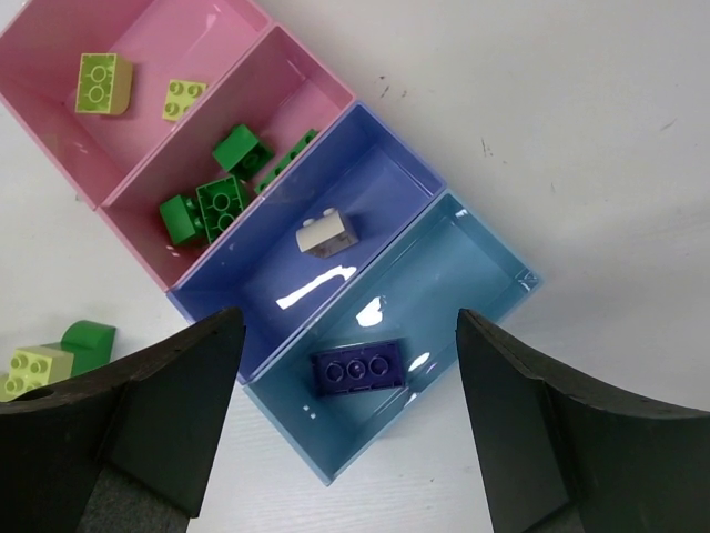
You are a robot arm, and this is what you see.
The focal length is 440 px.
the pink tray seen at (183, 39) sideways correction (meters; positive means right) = -0.14
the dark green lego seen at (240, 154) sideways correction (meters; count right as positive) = -0.08
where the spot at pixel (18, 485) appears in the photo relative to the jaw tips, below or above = below
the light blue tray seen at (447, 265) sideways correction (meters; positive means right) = 0.06
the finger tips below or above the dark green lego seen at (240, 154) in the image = below
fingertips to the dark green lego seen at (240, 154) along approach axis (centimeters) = 17
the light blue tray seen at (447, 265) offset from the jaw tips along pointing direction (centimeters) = 12
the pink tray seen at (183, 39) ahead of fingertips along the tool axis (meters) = 0.28
